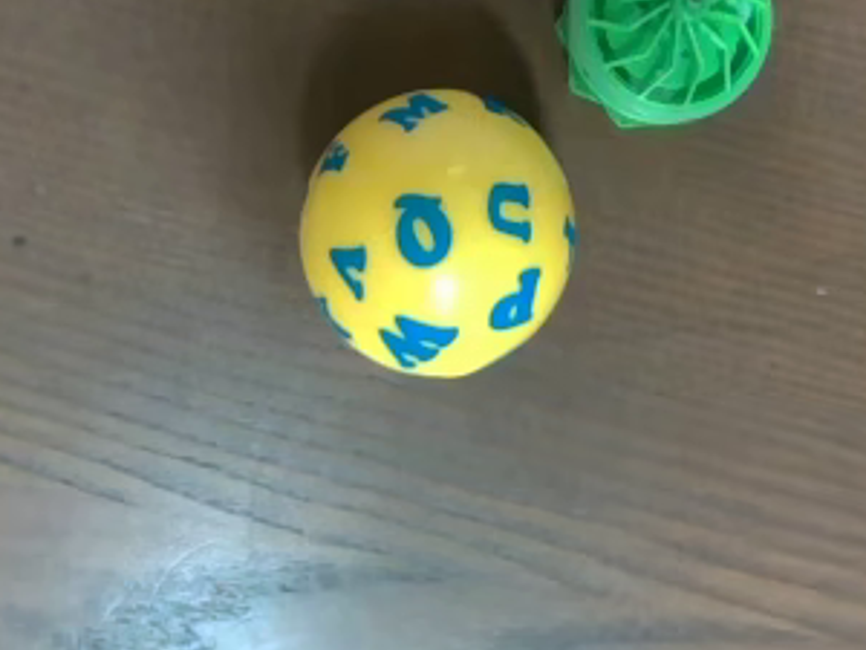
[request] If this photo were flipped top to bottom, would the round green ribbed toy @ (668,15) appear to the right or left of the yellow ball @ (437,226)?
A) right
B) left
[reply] A) right
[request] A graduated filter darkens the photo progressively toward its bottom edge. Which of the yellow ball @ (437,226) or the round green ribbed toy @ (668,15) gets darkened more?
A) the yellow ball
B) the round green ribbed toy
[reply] A) the yellow ball
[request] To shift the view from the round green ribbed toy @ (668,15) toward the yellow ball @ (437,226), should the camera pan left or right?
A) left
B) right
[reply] A) left
